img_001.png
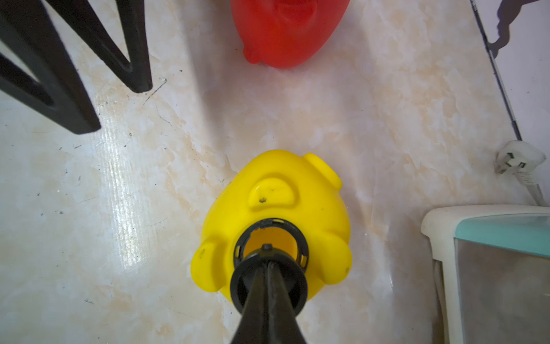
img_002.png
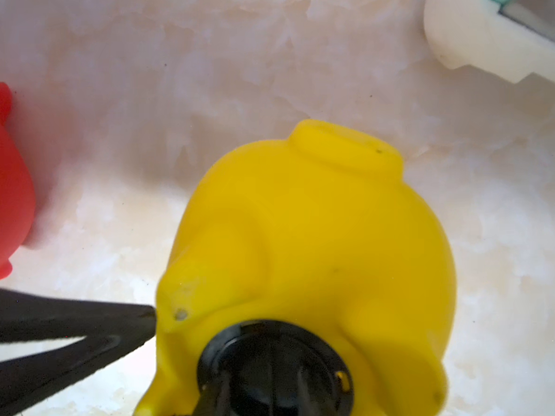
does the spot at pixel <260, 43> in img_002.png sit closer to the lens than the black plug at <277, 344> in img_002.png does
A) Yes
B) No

B) No

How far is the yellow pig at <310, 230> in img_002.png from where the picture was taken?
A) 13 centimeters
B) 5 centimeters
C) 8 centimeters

C) 8 centimeters

